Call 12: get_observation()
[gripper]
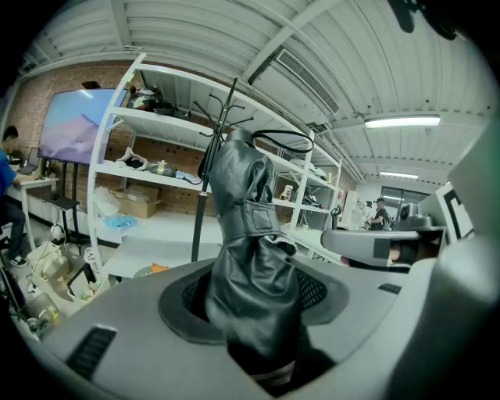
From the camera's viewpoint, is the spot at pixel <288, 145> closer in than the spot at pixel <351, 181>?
Yes
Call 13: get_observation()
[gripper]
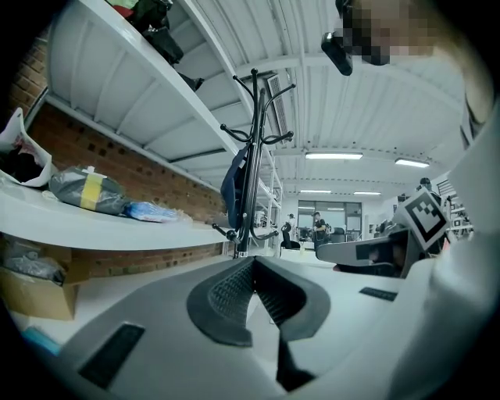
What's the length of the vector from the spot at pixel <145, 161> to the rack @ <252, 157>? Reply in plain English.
Roughly 0.82 meters in a straight line.
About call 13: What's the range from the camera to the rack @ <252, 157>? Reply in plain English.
0.39 meters or so.
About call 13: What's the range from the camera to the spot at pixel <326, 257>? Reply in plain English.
Depth: 0.15 meters.
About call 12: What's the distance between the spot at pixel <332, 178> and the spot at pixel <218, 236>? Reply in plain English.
I'd say 2.23 meters.
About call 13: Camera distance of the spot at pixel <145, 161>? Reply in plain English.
Approximately 0.66 meters.
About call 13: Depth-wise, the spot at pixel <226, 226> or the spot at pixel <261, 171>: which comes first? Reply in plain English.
The spot at pixel <226, 226> is closest.
